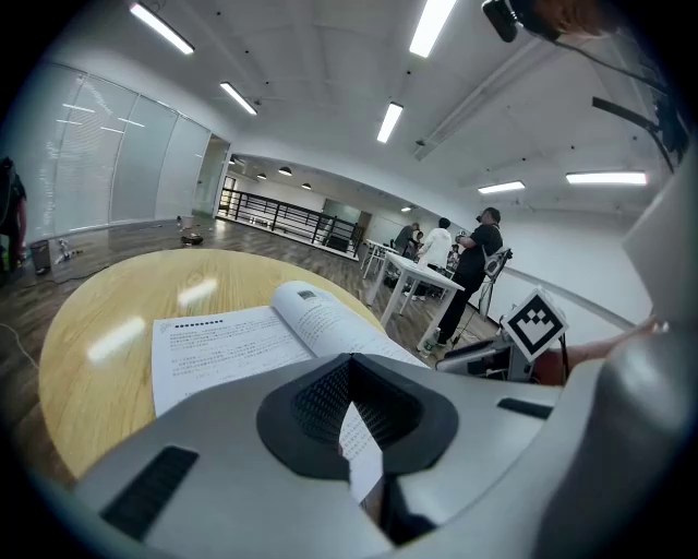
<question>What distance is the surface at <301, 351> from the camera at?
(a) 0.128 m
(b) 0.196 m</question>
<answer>b</answer>
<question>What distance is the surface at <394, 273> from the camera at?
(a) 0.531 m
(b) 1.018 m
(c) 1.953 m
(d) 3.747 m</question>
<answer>d</answer>
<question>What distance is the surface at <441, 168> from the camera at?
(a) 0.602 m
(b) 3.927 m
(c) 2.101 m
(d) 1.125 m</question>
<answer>b</answer>
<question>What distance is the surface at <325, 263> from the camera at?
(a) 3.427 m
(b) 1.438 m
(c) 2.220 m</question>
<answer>a</answer>
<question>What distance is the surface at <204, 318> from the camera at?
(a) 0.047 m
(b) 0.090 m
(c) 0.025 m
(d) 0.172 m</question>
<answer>d</answer>
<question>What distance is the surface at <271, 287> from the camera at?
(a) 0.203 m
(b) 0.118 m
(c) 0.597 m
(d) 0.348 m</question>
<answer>d</answer>
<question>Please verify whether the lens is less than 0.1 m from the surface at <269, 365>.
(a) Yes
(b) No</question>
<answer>b</answer>
